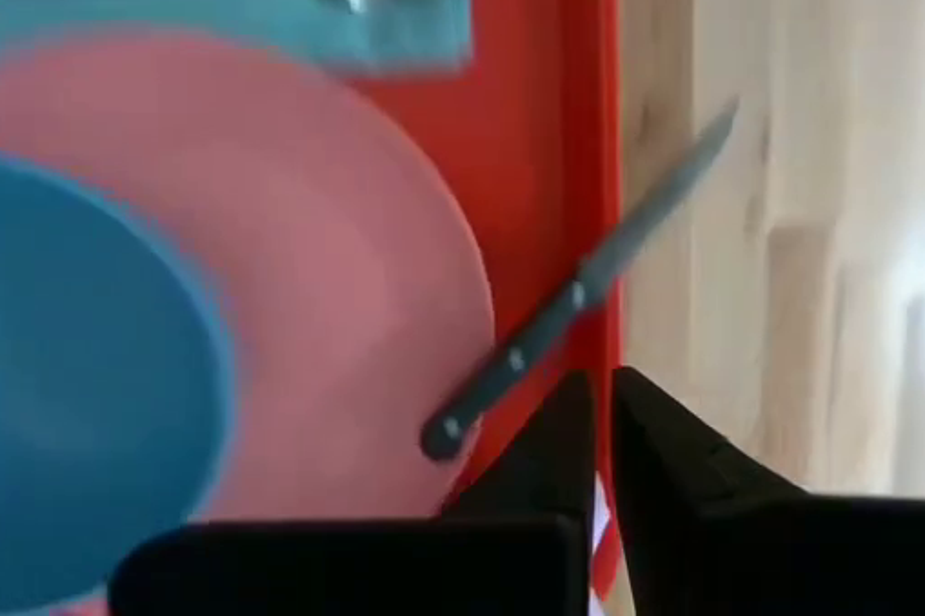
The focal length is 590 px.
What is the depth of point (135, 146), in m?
0.224
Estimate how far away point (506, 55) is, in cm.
26.3
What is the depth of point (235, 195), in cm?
24.0
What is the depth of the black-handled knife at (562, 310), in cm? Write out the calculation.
True size ≈ 21.4 cm
Edge pixels: (426, 455), (730, 132)
Apparent size = sqrt((730 - 426)^2 + (455 - 132)^2) = 444 px
Depth = focal length * true size / apparent size = 590 * 21.4 / 444 = 28.4 cm
